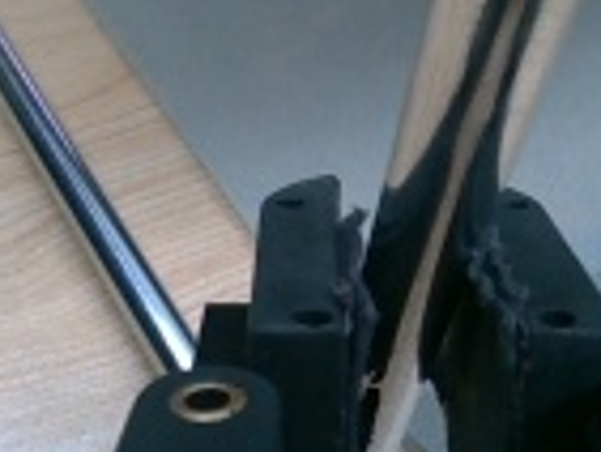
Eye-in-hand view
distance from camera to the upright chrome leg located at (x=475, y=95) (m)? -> About 0.075 m.
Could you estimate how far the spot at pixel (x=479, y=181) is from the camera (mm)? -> About 81 mm.
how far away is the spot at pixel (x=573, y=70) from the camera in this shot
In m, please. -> About 0.249 m.
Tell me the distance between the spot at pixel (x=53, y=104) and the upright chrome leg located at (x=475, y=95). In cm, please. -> About 16.3 cm.
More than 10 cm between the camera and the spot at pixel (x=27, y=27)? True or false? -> True.
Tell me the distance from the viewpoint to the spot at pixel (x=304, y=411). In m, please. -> About 0.080 m.
